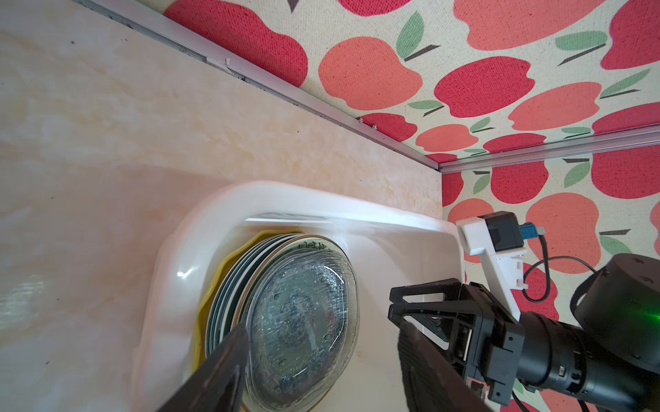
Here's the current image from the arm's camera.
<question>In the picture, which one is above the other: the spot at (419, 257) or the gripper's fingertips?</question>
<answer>The spot at (419, 257).</answer>
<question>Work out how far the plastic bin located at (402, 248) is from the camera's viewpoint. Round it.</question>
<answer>34 cm.</answer>
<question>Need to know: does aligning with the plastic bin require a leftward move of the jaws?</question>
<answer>No.</answer>
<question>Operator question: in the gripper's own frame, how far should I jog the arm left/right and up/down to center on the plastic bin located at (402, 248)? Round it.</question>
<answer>Right 11 cm, down 12 cm.</answer>
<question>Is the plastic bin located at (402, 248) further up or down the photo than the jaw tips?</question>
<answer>Up.</answer>
